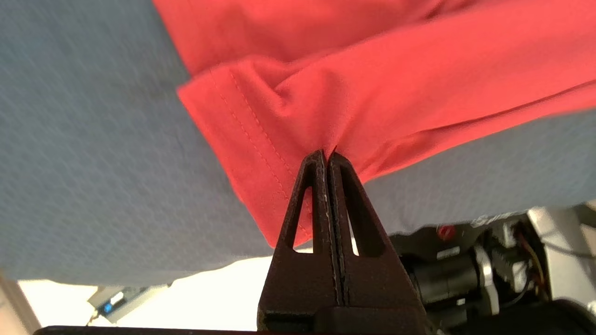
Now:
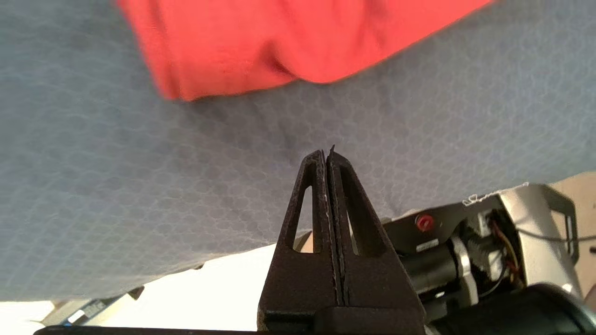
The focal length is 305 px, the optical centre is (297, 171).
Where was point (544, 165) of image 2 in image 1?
[548, 194]
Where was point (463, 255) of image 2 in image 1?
[486, 264]
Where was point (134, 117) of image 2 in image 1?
[195, 151]
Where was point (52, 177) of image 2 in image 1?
[131, 195]
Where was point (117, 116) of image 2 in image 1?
[182, 151]
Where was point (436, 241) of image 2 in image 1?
[457, 249]
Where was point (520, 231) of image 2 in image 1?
[547, 245]
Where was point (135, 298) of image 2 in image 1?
[168, 288]
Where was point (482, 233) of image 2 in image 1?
[507, 244]
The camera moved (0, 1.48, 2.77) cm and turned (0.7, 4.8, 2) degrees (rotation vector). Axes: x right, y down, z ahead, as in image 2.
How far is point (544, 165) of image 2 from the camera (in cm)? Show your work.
Same point in image 1: (548, 194)
Lens distortion: small
Corrected for the turn = (548, 194) rotated by (-0.7, -4.8, -2) degrees = (509, 188)
Shift in x = 509 - 544 = -35 px
Pixels from centre = 509 - 297 = 212 px
Depth = (focal length * move right - pixels from centre * move ahead) / shift = (305 * 0 - 212 * 2.77) / (-35) = (0 - 587.24) / (-35) = -587.24 / (-35) = 16.8 cm
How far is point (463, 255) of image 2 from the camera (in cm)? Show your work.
Same point in image 1: (486, 264)
Lens distortion: small
Corrected for the turn = (486, 264) rotated by (-0.7, -4.8, -2) degrees = (456, 258)
Shift in x = 456 - 463 = -7 px, too small to triangulate
Depth ~ 59.0 cm
